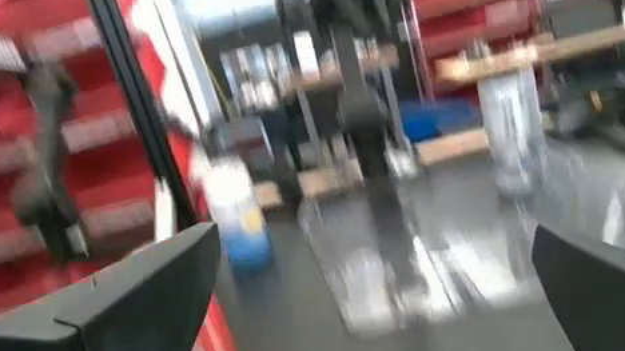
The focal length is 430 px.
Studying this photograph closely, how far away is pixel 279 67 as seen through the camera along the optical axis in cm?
290.5

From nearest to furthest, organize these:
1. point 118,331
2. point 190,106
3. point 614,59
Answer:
point 118,331 → point 190,106 → point 614,59

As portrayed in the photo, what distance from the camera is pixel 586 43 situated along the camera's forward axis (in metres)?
2.411

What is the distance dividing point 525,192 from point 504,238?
12.8 centimetres

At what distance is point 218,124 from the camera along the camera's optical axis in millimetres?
2764

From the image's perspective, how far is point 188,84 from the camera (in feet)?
6.824

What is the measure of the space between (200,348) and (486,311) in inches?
9.88

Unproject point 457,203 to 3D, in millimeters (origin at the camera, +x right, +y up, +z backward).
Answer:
(213, -41, -623)

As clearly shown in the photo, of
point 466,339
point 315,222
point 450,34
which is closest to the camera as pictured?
point 466,339

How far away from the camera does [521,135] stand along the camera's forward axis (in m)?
0.561

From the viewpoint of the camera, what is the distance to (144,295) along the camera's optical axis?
75 millimetres

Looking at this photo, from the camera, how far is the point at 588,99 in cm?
228.9

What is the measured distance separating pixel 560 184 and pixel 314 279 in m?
0.363

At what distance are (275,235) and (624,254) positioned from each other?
64.2 centimetres

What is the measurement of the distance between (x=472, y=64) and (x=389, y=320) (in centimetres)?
262.9

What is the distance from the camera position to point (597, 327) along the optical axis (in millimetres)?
83

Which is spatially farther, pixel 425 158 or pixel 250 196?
pixel 425 158

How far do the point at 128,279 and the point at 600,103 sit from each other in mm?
2792

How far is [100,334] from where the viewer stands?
0.064 meters

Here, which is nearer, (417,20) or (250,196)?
(250,196)

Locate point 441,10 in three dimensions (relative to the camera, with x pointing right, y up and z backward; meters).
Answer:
(1.082, 1.388, -3.513)

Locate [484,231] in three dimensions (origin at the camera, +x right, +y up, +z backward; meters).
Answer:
(0.210, -0.069, -0.519)

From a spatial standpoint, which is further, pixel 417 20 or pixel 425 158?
pixel 417 20
